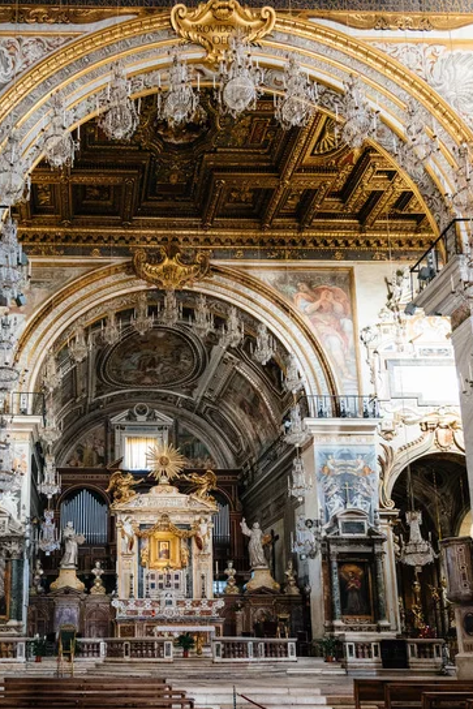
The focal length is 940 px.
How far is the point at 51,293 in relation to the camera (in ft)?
71.6

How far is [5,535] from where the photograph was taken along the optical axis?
20.2 m

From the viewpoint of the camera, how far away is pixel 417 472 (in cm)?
2676

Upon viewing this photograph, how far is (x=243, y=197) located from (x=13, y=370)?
1002 cm

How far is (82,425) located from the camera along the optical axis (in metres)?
32.3

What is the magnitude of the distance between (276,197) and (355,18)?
6.28m

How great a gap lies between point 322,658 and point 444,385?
278 inches

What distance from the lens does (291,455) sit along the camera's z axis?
23.9 metres

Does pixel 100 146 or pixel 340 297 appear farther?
pixel 340 297

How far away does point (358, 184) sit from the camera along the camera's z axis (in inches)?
825

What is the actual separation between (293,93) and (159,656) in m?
13.2

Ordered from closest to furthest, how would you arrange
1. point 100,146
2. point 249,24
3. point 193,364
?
point 249,24
point 100,146
point 193,364

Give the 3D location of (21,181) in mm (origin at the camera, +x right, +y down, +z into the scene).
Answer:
(-3087, -2479, 13445)

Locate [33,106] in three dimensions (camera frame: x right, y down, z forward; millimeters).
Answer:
(-3129, -3821, 14416)

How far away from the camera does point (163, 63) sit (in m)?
15.0

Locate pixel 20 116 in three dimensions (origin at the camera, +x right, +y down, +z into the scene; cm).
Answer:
(-332, -365, 1437)

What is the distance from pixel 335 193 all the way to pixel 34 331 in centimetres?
764

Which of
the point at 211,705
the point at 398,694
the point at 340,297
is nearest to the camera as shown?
the point at 398,694

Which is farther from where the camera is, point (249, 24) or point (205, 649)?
point (205, 649)

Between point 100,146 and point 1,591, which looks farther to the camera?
point 100,146

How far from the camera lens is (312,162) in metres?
20.1

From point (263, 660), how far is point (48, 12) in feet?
43.7

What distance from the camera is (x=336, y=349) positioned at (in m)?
22.3
